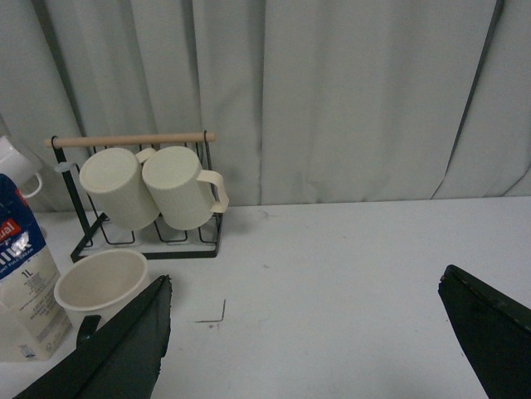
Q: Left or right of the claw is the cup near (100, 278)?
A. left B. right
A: A
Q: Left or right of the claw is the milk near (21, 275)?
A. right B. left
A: B
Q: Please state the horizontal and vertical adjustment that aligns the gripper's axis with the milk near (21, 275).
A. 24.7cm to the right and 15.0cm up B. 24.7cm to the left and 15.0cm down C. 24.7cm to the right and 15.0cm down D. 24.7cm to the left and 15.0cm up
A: B
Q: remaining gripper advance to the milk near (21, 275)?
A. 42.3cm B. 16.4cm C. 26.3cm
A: B
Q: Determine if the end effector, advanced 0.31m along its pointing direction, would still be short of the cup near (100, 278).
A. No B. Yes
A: A
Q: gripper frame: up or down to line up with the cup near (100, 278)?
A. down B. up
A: A
